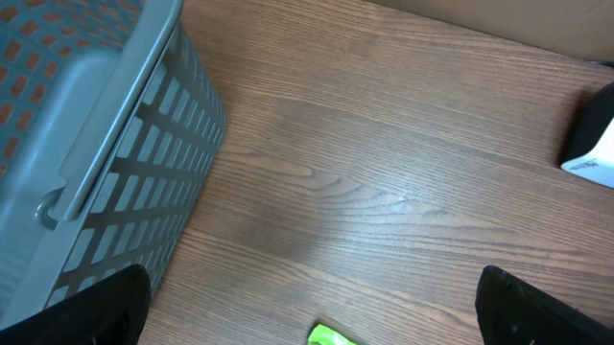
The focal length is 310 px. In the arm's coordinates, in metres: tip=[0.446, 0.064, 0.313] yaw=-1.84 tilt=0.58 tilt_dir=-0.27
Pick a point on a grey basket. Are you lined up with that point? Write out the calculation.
Grey basket: pixel (113, 116)
Where the gripper would land: (306, 227)
Gap right in the picture: about -0.095 m
Gap up in the picture: about 0.066 m
Picture right, in the arm's axes = (cos(yaw), sin(yaw)) = (cos(-1.84), sin(-1.84)) = (-0.266, -0.964)
Picture up, in the arm's axes = (-sin(yaw), cos(yaw)) = (0.964, -0.266)
Move = gap right * picture right + gap up * picture up = -0.095 * (-0.266, -0.964) + 0.066 * (0.964, -0.266) = (0.089, 0.074) m
New position = tip + move = (0.446, 0.064) + (0.089, 0.074) = (0.535, 0.138) m
Length of the move = sqrt(0.089^2 + 0.074^2) = 0.116 m
Lined up (within 0.02 m)? 0.116 >= 0.02, so no
